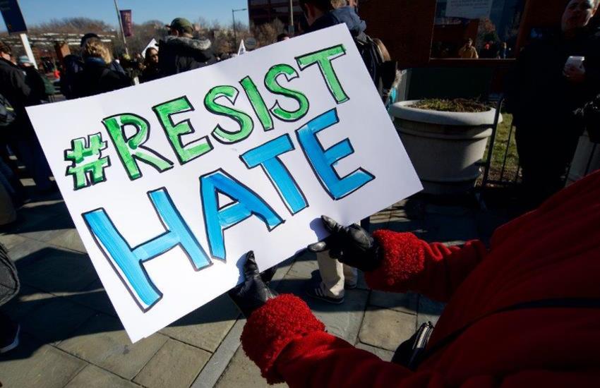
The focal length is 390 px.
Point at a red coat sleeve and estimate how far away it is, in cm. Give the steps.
Location: (423, 265)
Opposite edges: (365, 274), (476, 264)
Span in pixels = sqrt((476 - 365)^2 + (274 - 264)^2) = 111 px
Physical span ≈ 22.5 cm
Depth = focal length * physical span / span in pixels = 390 * 22.5 / 111 = 79.1 cm
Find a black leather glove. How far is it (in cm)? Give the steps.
Location: (349, 245)
Opposite edges: (321, 219), (380, 261)
Span in pixels = sqrt((380 - 321)^2 + (261 - 219)^2) = 72 px
Physical span ≈ 14.7 cm
Depth = focal length * physical span / span in pixels = 390 * 14.7 / 72 = 79.6 cm
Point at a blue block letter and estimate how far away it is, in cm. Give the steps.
Location: (146, 250)
Opposite edges: (102, 250), (198, 244)
Span in pixels = sqrt((198 - 102)^2 + (250 - 244)^2) = 96 px
Physical span ≈ 16.1 cm
Depth = focal length * physical span / span in pixels = 390 * 16.1 / 96 = 65.4 cm
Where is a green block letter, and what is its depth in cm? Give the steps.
Location: (134, 144)
Opposite edges: (113, 116), (159, 171)
Span in pixels = sqrt((159 - 113)^2 + (171 - 116)^2) = 72 px
Physical span ≈ 13.0 cm
Depth = focal length * physical span / span in pixels = 390 * 13.0 / 72 = 70.4 cm
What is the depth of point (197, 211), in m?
0.71
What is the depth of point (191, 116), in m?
0.75
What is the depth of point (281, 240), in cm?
74.4
